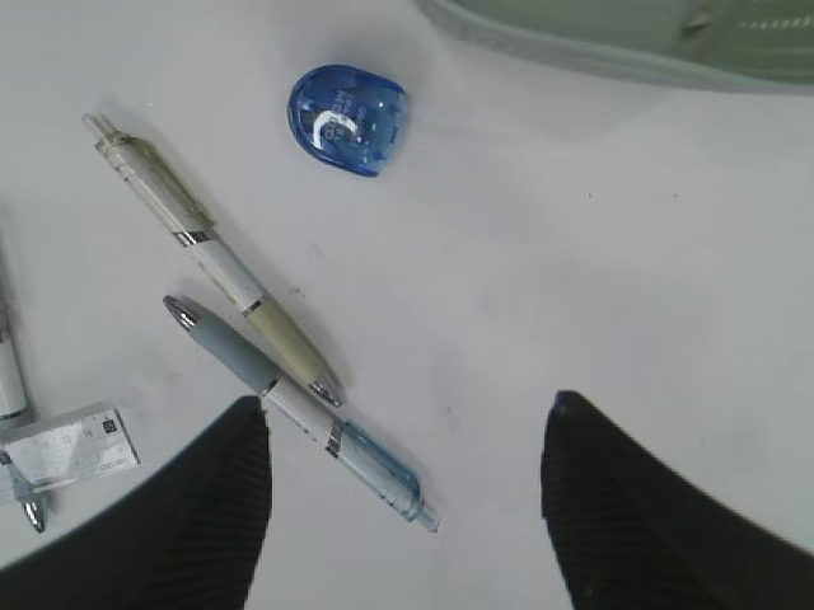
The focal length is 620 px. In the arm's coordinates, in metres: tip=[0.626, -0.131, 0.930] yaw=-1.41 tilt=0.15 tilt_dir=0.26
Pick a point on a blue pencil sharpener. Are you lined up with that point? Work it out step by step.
Blue pencil sharpener: pixel (346, 111)
Spot straight below the gripper: (402, 250)
Error right in the image ≈ -0.020 m
Error up in the image ≈ 0.055 m
Image right, in the arm's axes = (cos(yaw), sin(yaw)) = (cos(-1.41), sin(-1.41)) = (0.160, -0.987)
Image up, in the arm's axes = (-sin(yaw), cos(yaw)) = (0.987, 0.160)
Move = error right × image right + error up × image up = -0.020 × (0.160, -0.987) + 0.055 × (0.987, 0.160) = (0.051, 0.029) m
Goal = tip + move = (0.626, -0.131) + (0.051, 0.029) = (0.677, -0.102) m
Length of the move = √(0.051² + 0.029²) = 0.059 m
Lined up (within 0.02 m)? 0.059 ≥ 0.02, so no
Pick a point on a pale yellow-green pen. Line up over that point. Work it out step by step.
Pale yellow-green pen: pixel (131, 155)
Spot straight below the gripper: (402, 250)
Error right in the image ≈ -0.103 m
Error up in the image ≈ 0.038 m
Image right, in the arm's axes = (cos(yaw), sin(yaw)) = (cos(-1.41), sin(-1.41)) = (0.160, -0.987)
Image up, in the arm's axes = (-sin(yaw), cos(yaw)) = (0.987, 0.160)
Move = error right × image right + error up × image up = -0.103 × (0.160, -0.987) + 0.038 × (0.987, 0.160) = (0.021, 0.108) m
Goal = tip + move = (0.626, -0.131) + (0.021, 0.108) = (0.647, -0.023) m
Length of the move = √(0.021² + 0.108²) = 0.110 m
Lined up already (within 0.02 m)? 0.110 ≥ 0.02, so no
